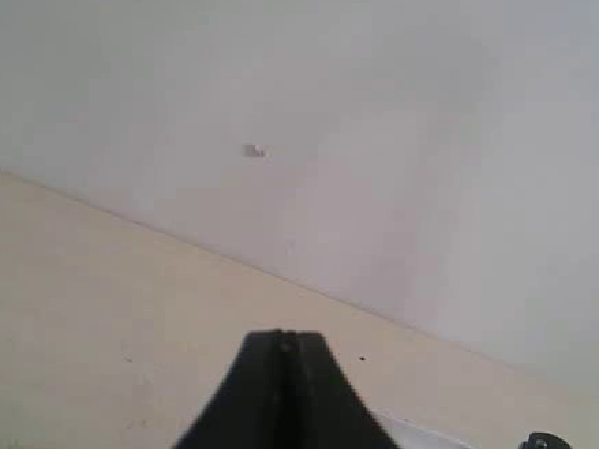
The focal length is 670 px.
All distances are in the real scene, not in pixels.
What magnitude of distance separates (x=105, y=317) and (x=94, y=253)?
3.79 inches

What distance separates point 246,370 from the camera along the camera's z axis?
9.9 centimetres

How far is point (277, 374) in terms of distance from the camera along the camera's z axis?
0.10 meters

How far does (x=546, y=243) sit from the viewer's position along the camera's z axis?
79.4 cm

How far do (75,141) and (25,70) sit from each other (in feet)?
0.26

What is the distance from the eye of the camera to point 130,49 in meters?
0.62

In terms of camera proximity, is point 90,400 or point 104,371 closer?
point 90,400

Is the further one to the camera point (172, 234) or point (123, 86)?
point (172, 234)

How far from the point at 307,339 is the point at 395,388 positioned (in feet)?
1.90

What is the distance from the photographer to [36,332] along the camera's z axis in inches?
18.65

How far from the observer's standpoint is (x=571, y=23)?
0.67m

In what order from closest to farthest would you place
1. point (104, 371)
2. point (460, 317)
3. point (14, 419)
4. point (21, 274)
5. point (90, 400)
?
point (14, 419) < point (90, 400) < point (104, 371) < point (21, 274) < point (460, 317)

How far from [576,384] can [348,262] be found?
1.237ft

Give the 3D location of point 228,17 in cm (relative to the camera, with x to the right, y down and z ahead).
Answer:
(-6.6, -19.3, 61.8)

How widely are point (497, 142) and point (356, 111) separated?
0.527ft

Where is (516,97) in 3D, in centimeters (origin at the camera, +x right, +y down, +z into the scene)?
(22.4, -13.2, 70.1)

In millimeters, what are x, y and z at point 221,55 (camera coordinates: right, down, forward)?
(-74, -161, 634)

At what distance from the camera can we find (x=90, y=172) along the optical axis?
669 mm

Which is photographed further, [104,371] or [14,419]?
[104,371]

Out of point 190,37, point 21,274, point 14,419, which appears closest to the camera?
point 14,419

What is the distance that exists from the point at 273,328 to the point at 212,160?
180 millimetres

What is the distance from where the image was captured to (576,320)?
85.5 cm

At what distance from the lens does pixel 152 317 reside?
1.844 feet
